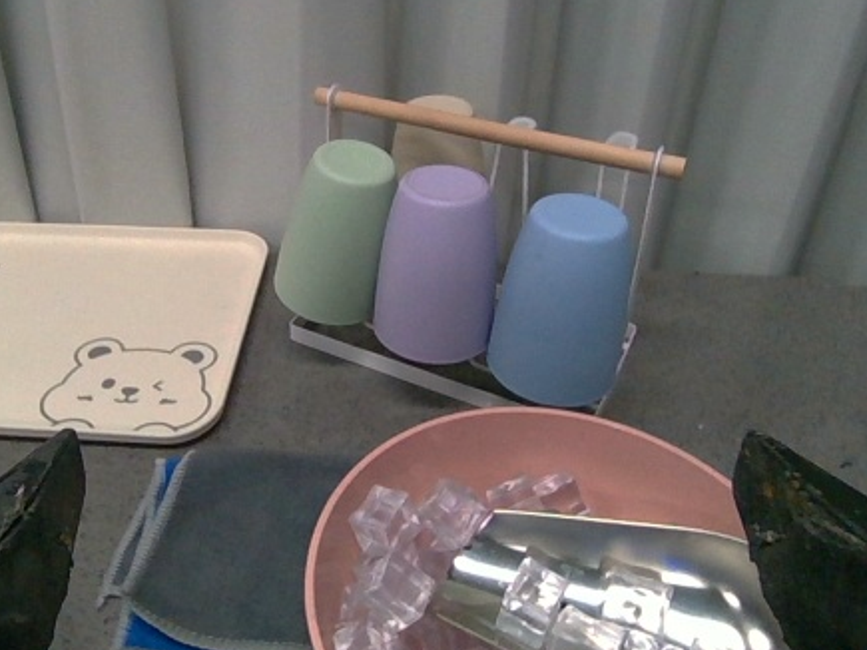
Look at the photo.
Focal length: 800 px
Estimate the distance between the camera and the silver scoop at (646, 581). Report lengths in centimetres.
It's about 30.8cm away.
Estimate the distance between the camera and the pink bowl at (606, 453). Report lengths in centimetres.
It's about 37.7cm away.
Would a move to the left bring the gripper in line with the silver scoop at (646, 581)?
No.
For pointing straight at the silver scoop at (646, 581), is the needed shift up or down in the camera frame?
Should be down.
